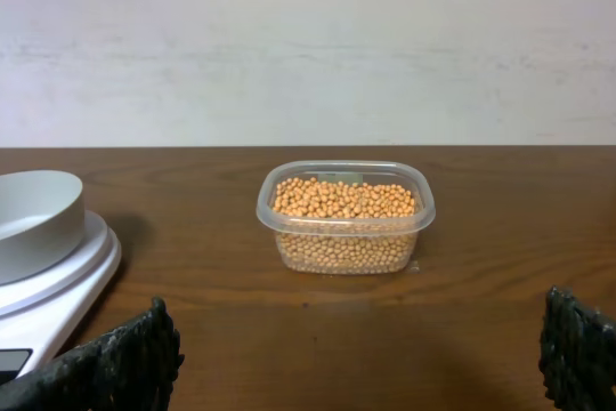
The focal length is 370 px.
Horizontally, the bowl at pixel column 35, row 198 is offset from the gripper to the left.
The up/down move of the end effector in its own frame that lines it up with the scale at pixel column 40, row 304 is 11 cm down.
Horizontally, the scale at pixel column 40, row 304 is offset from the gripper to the left.
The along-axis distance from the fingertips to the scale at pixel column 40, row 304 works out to 15 cm.
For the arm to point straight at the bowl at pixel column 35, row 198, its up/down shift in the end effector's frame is 6 cm down.
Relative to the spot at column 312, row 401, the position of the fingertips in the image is higher.
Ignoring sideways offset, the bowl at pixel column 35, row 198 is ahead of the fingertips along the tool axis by 22 cm.
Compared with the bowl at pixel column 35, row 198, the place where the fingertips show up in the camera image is lower.
